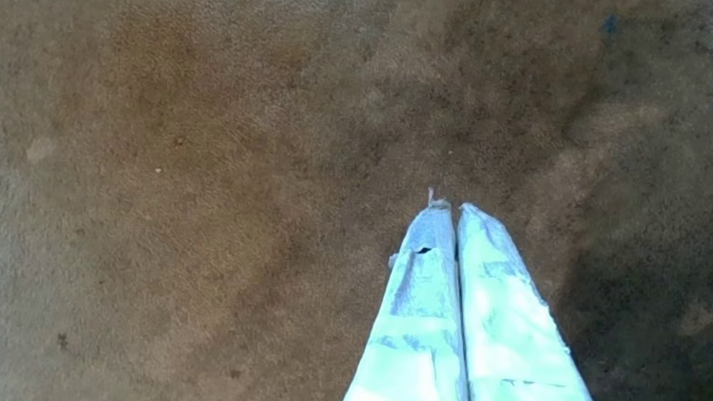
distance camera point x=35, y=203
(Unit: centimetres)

~52.9 centimetres

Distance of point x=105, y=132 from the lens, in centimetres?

~51.5 centimetres

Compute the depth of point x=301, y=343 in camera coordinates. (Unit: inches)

~20.4 inches

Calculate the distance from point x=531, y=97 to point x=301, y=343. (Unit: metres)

~0.284 metres

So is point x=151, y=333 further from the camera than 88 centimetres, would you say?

No

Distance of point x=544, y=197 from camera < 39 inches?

Yes

